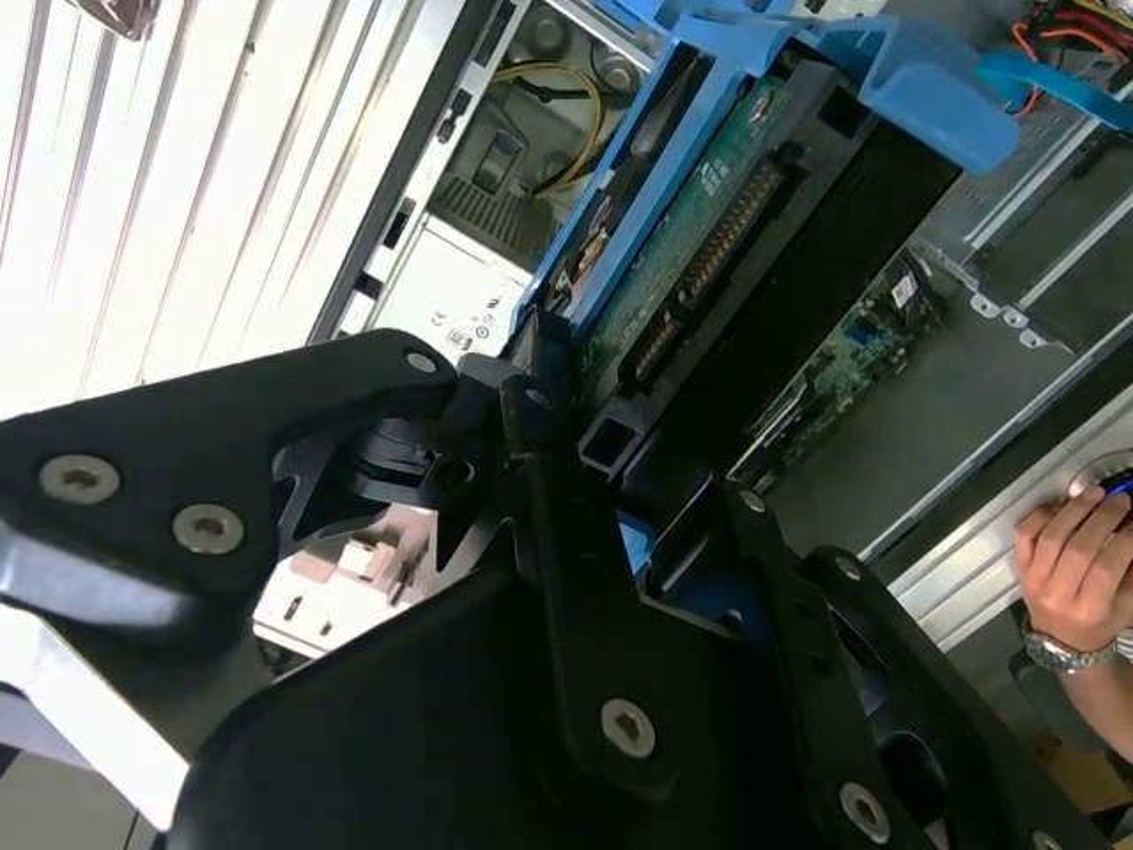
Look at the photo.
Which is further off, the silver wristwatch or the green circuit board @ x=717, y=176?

It's the silver wristwatch.

